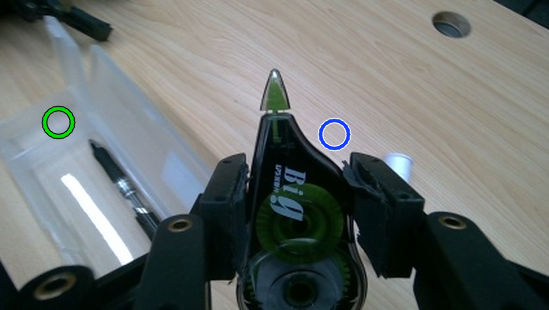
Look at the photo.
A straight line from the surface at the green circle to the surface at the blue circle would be 27 cm long.
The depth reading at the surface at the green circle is 27 cm.
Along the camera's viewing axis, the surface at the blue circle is 28 cm out.
